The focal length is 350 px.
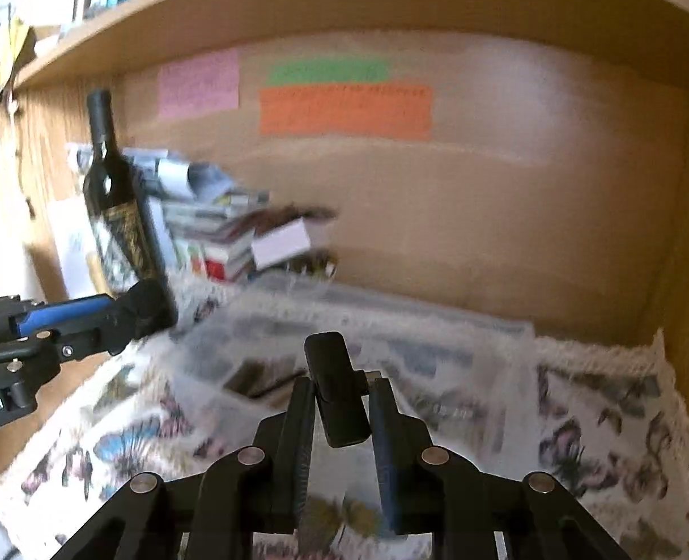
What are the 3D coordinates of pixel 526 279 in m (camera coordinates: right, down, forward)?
(0.219, -0.004, 0.380)

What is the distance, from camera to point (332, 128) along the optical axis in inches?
14.85

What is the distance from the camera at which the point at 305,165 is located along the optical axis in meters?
0.408

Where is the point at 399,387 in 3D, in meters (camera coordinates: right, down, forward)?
(0.049, 0.095, 0.300)

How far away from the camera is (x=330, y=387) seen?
11.7 cm

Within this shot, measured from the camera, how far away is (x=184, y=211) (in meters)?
0.359

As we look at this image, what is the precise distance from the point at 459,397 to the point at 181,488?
26.7 centimetres

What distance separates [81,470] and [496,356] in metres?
0.404

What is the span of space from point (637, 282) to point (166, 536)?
49.0 cm

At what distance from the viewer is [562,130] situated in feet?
0.964

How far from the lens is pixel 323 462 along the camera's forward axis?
23.0cm

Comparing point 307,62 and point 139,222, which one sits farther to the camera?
point 307,62

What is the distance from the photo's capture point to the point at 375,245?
42.7cm

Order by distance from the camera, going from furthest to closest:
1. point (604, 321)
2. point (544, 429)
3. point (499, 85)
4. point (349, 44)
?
point (604, 321) → point (349, 44) → point (499, 85) → point (544, 429)

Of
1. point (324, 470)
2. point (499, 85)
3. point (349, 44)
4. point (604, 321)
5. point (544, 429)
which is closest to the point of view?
point (324, 470)

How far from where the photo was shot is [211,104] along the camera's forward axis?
40.1 centimetres

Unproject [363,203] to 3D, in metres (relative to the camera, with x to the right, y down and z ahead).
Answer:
(0.023, -0.091, 0.409)

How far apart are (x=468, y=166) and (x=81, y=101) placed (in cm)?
52.9

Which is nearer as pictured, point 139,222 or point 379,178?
point 139,222

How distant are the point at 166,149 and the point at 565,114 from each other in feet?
1.724

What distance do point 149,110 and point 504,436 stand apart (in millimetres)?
607

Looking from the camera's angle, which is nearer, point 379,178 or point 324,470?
point 324,470

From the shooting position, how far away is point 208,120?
41.4cm
